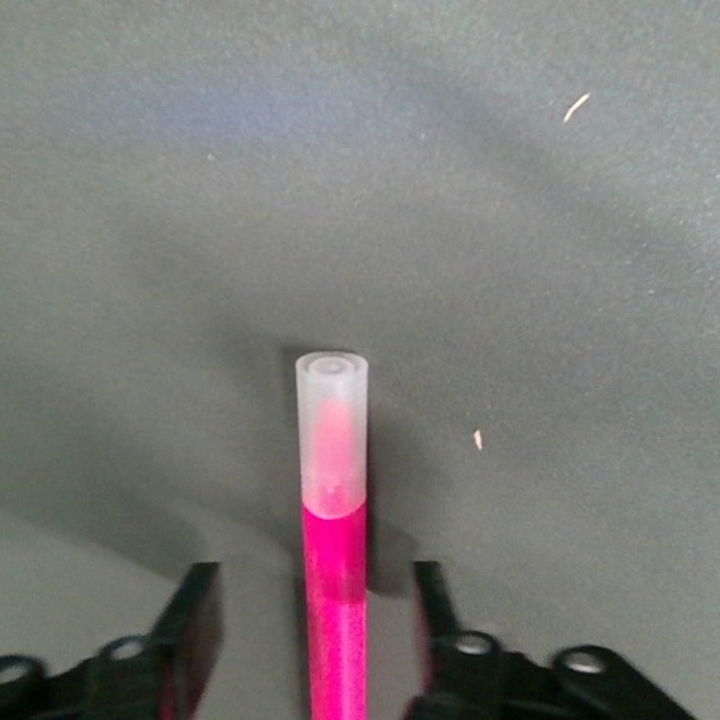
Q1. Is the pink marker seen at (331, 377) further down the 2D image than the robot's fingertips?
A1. No.

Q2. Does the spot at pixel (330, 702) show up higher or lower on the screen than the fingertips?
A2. Lower.

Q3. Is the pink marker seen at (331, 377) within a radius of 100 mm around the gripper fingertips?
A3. Yes.

